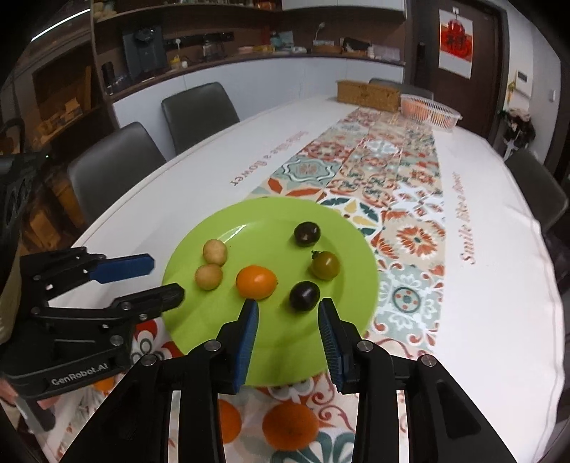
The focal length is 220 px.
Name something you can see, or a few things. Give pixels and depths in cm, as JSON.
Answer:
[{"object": "orange fruit", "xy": [290, 425], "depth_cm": 10.9}]

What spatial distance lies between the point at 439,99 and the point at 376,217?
2190 mm

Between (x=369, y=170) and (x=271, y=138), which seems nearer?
(x=369, y=170)

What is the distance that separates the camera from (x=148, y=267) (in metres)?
0.157

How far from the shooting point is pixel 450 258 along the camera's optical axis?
225 mm

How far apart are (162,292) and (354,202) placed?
27.1 cm

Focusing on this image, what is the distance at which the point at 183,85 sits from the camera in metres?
0.783

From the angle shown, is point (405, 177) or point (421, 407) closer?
point (421, 407)

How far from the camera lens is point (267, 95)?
129.7cm

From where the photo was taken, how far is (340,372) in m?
0.070

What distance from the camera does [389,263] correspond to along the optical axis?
0.755 ft

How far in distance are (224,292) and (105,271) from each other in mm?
121

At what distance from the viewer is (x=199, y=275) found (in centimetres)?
20.3

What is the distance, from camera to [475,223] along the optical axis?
0.264 m

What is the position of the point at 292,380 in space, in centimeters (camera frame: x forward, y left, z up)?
(14.1, -0.3, -10.0)

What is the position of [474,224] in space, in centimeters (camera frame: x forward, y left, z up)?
(26.2, -30.4, 3.3)

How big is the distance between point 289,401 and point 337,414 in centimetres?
4.1

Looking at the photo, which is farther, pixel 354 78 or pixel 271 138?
pixel 354 78
